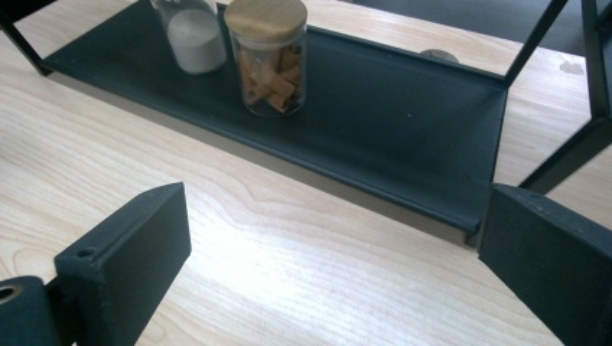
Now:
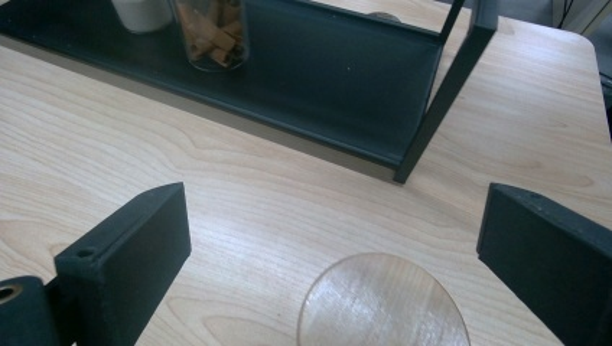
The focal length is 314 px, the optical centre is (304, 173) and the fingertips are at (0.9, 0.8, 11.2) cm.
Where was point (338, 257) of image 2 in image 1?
[411, 333]
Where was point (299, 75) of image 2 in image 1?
[358, 122]
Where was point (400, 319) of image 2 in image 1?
out of view
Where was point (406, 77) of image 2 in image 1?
[471, 125]
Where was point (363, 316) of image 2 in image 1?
out of view
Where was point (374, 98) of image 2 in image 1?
[439, 149]
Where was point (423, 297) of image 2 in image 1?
out of view
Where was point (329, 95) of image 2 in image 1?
[391, 145]
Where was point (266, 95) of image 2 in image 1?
[325, 144]
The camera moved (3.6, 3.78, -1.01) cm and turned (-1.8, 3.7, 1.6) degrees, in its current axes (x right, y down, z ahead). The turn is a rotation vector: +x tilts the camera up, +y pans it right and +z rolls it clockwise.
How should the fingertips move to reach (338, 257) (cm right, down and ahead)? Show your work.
Same point in image 1: (411, 333)
Lens distortion: small
Corrected for the turn = (411, 333) rotated by (1.8, -3.7, -1.6) degrees = (392, 315)
Parallax in y = 315 - 257 = 58 px
Pixels from centre = 315 - 173 = 142 px
Depth = (focal length × move down - pixels from centre × move ahead) / parallax = (314 × 3.78 - 142 × (-1.01)) / 58 = (1186.92 - (-143.42)) / 58 = 1330.34 / 58 = 22.9 cm
Right of the camera = (x - centre x) × depth / focal length = (338 - 304) × 22.9 / 314 = 2.5 cm
Down from the camera = (y - centre y) × depth / focal length = (257 - 173) × 22.9 / 314 = 6.1 cm
Offset = (right, down, depth) - fingertips = (2.5, 6.1, 22.9) - (0.9, 0.8, 11.2) = (1.6, 5.3, 11.7) cm
Between the fingers? no
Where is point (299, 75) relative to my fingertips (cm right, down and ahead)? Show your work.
Same point in image 1: (358, 122)
Lens distortion: small
Corrected for the turn = (358, 122) rotated by (1.8, -3.7, -1.6) degrees = (336, 111)
Parallax in x = 336 - 299 = 37 px
Pixels from centre = 336 - 304 = 32 px
Depth = (focal length × move right - pixels from centre × move ahead) / parallax = (314 × 3.6 - 32 × (-1.01)) / 37 = (1130.4 - (-32.32)) / 37 = 1162.72 / 37 = 31.4 cm
Right of the camera = (x - centre x) × depth / focal length = (299 - 304) × 31.4 / 314 = -0.5 cm
Down from the camera = (y - centre y) × depth / focal length = (75 - 173) × 31.4 / 314 = -9.8 cm
Offset = (right, down, depth) - fingertips = (-0.5, -9.8, 31.4) - (0.9, 0.8, 11.2) = (-1.4, -10.6, 20.2) cm
Between the fingers? no
